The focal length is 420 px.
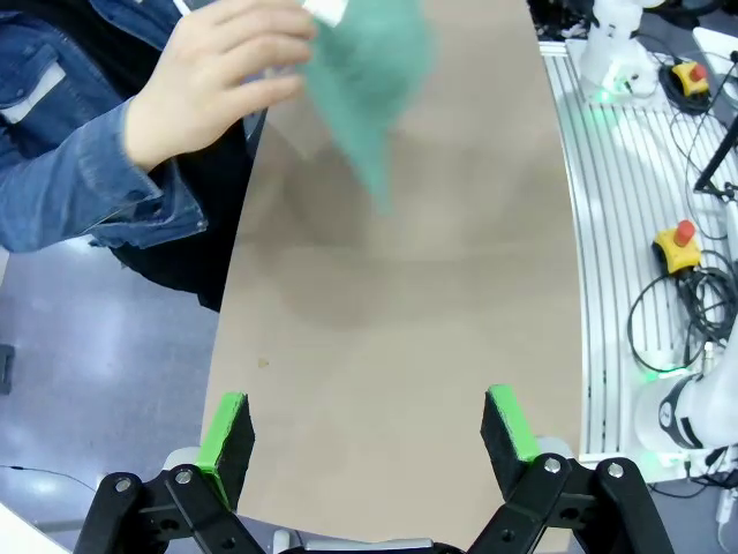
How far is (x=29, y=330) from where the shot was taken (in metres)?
2.064

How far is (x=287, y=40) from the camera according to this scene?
26.3 cm

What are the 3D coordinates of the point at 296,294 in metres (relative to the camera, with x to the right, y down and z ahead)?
(-0.118, 0.017, 0.690)

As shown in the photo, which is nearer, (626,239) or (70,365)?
(626,239)

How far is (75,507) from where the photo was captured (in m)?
1.611

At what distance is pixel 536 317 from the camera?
0.587m

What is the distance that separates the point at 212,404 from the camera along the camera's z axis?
661 millimetres

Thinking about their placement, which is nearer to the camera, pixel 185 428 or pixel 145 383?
pixel 185 428

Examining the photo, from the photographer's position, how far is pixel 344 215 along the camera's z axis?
0.719m

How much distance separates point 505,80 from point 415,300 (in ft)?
1.608

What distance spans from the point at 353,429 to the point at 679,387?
1.660 feet

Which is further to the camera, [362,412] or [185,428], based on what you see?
[185,428]

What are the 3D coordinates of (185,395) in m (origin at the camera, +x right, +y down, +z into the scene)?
(-0.794, 0.480, 1.663)

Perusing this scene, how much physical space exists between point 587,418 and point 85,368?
224.6 cm

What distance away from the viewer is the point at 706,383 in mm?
417

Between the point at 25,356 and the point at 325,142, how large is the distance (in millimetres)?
2539

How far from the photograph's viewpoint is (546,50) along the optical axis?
917 mm

